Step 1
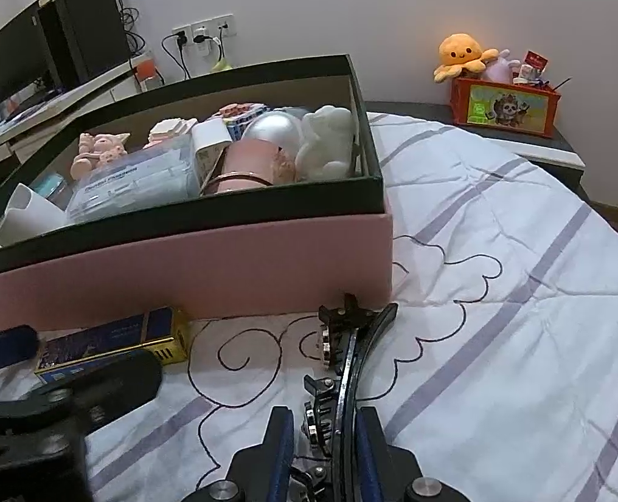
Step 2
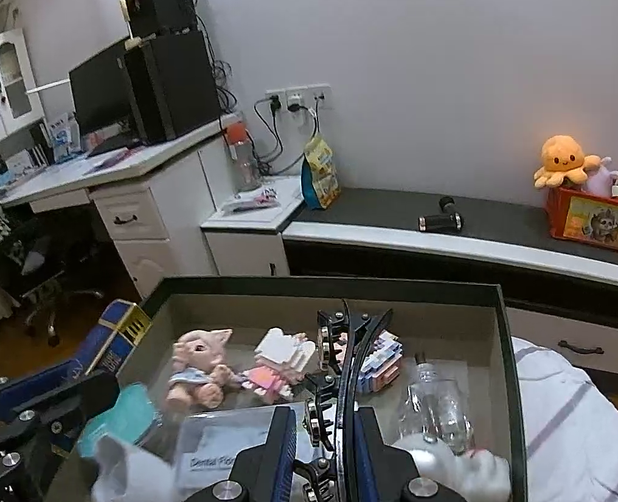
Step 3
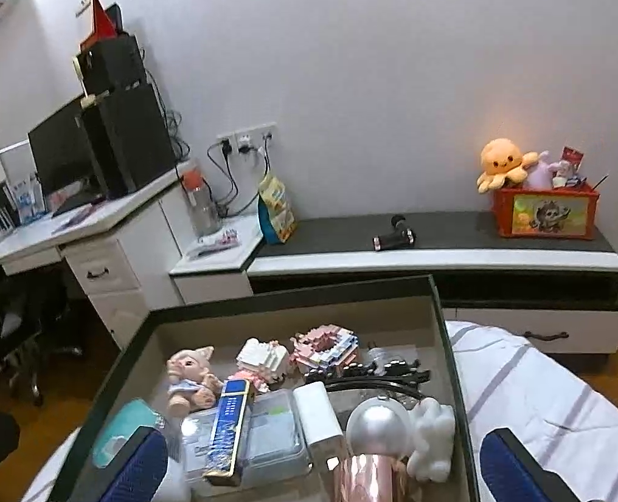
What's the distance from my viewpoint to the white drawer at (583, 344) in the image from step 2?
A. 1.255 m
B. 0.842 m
B
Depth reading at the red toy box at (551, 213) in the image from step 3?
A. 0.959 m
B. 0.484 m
A
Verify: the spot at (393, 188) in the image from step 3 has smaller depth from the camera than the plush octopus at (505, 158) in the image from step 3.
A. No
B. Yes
A
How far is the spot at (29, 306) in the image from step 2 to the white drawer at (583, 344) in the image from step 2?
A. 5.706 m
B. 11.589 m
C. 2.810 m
C
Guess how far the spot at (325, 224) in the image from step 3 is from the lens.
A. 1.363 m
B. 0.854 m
A
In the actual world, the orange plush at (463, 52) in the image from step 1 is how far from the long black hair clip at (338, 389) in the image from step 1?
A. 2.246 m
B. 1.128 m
B
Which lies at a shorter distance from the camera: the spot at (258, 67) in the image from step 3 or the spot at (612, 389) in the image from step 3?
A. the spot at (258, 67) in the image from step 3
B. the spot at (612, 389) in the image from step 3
B
